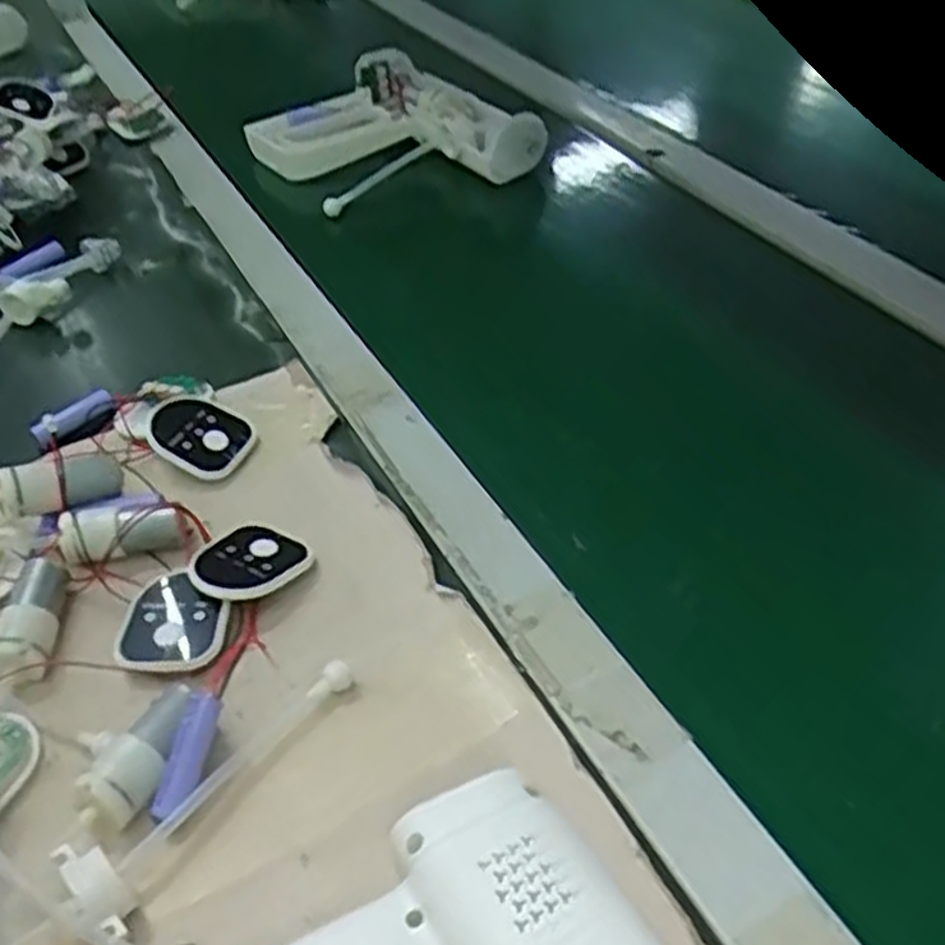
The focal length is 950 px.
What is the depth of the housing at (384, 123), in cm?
81.9
